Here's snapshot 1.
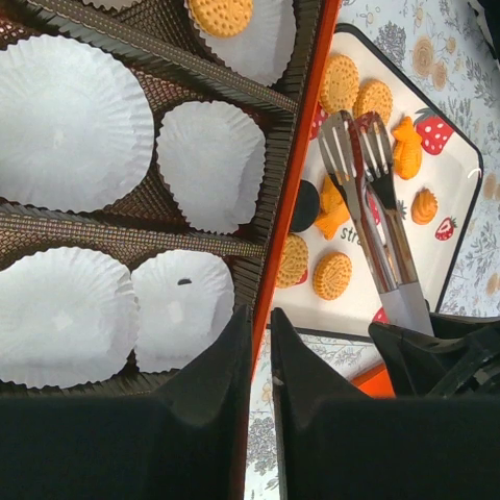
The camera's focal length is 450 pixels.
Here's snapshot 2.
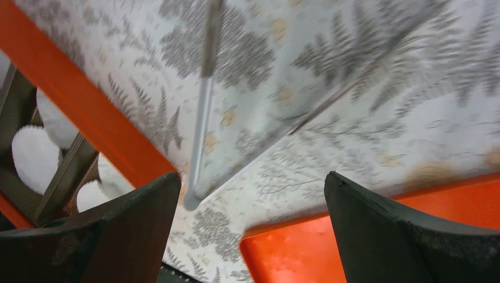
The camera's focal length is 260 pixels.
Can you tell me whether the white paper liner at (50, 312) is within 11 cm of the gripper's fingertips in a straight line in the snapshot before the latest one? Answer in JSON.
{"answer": false}

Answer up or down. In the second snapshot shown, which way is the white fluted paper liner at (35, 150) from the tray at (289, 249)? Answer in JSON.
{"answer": "up"}

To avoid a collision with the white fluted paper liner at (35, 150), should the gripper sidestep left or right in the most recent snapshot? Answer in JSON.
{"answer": "right"}

